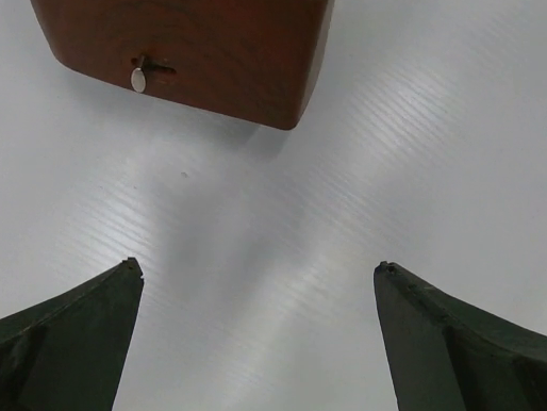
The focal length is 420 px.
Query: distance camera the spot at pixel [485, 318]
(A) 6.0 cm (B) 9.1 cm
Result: (B)
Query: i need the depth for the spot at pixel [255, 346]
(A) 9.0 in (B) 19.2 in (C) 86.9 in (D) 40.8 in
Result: (A)
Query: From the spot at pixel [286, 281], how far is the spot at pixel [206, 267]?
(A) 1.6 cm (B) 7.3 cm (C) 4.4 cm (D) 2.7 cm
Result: (C)
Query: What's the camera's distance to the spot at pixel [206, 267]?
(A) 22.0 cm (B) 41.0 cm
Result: (A)
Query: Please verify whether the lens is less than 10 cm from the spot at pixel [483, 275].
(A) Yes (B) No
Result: (B)
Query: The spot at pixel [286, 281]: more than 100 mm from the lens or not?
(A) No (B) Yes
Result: (B)
